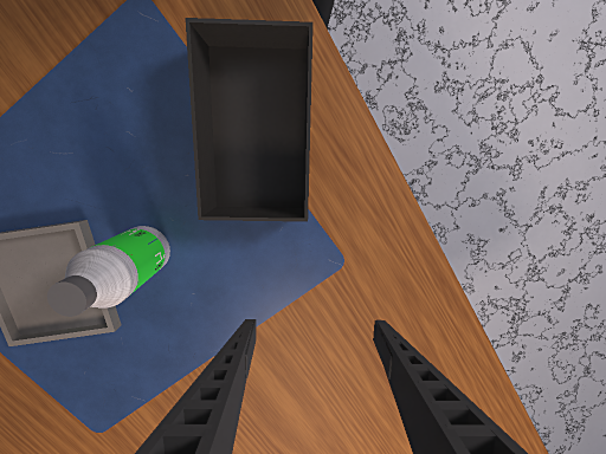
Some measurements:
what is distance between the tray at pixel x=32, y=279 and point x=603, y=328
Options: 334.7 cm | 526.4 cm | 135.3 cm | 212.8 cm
212.8 cm
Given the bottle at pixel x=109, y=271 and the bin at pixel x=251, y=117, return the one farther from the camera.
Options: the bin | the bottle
the bin
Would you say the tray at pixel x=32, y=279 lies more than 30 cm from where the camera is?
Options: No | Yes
Yes
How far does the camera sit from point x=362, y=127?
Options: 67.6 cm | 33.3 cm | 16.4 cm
33.3 cm
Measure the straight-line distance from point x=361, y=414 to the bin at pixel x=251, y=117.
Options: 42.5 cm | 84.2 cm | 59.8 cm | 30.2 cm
42.5 cm
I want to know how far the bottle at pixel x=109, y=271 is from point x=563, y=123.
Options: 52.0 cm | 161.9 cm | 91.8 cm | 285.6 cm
161.9 cm
